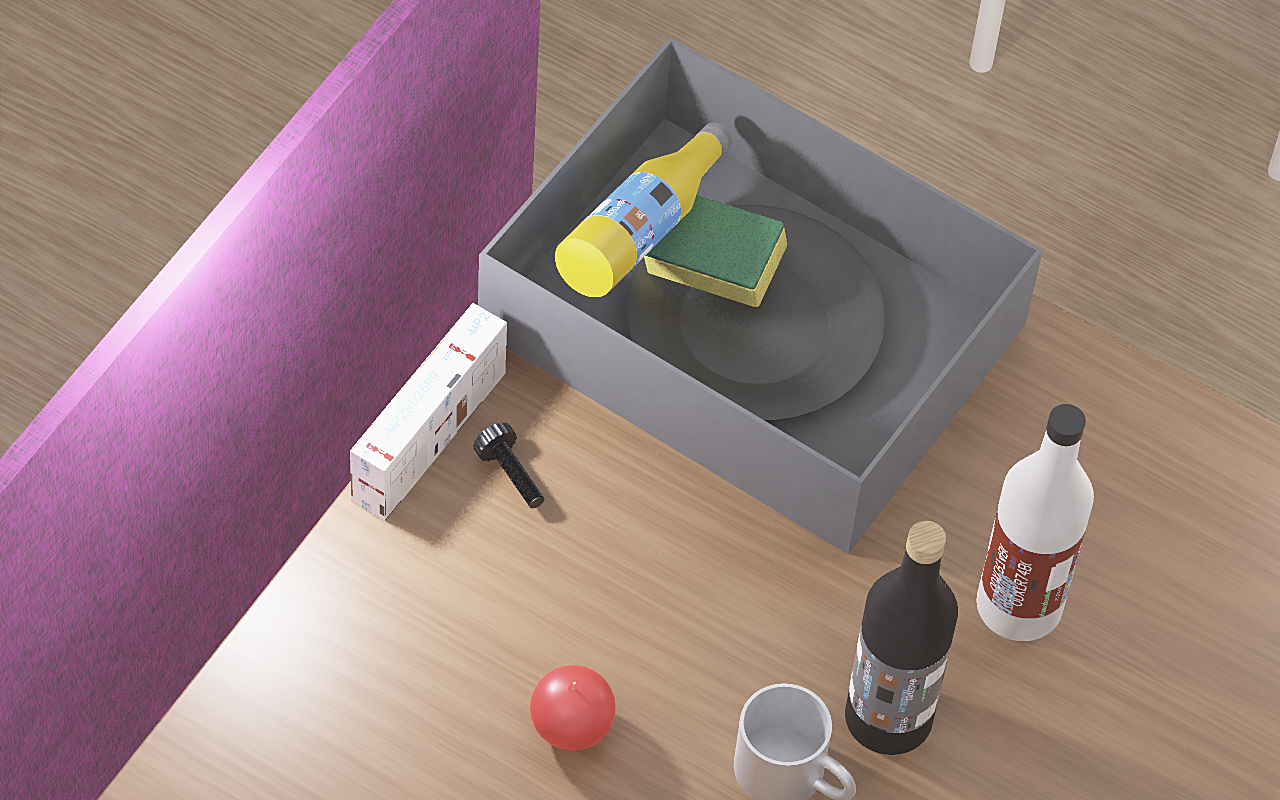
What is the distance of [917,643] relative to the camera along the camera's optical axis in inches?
127.90

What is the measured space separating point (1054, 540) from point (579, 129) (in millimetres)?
1537

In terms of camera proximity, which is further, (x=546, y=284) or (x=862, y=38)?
(x=862, y=38)

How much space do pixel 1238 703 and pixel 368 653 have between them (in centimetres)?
75.0

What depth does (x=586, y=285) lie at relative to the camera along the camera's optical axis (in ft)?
11.541

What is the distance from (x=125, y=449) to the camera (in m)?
3.413

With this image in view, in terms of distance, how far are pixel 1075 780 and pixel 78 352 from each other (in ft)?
5.136

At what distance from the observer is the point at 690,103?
146.11 inches

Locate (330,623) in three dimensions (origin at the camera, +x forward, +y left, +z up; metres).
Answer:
(3.451, 0.267, -0.193)

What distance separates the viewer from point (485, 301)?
3574 mm

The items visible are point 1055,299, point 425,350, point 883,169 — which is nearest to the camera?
point 883,169

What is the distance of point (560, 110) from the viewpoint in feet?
15.608

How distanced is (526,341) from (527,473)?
13.4cm

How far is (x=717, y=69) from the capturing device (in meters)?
3.644

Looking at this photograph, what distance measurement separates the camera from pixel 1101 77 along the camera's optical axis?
4822 mm

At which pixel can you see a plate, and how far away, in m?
[776,338], 3.623 m

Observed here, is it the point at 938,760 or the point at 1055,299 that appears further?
the point at 1055,299

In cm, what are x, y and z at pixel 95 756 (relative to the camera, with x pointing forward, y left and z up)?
(372.5, 50.7, -33.2)
